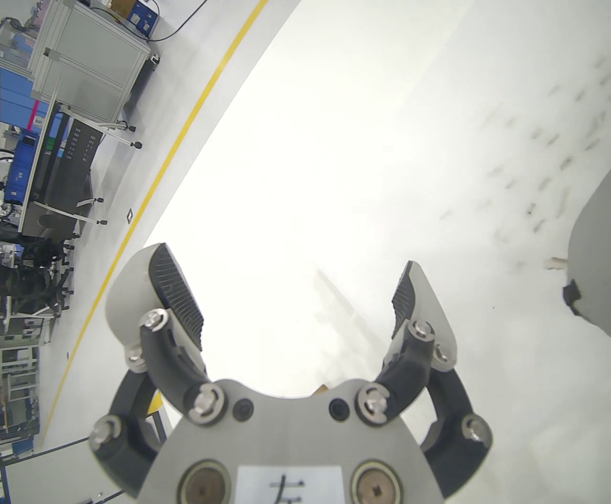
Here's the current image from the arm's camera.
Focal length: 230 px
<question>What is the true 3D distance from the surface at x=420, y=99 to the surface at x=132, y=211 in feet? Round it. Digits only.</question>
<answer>9</answer>
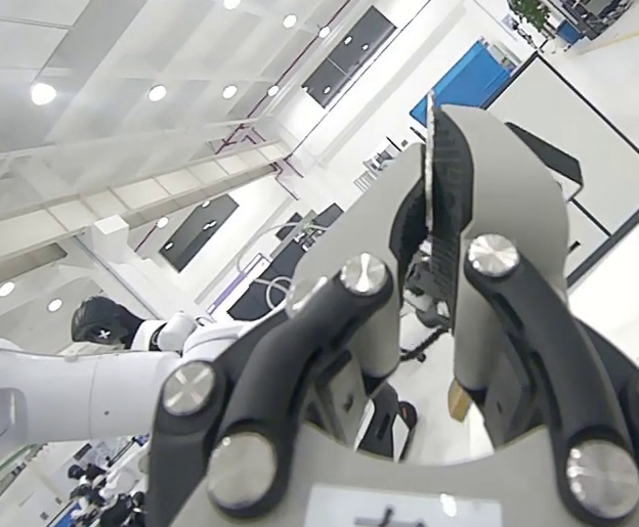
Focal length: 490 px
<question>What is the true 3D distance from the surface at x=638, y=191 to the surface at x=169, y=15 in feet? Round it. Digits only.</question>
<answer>16</answer>
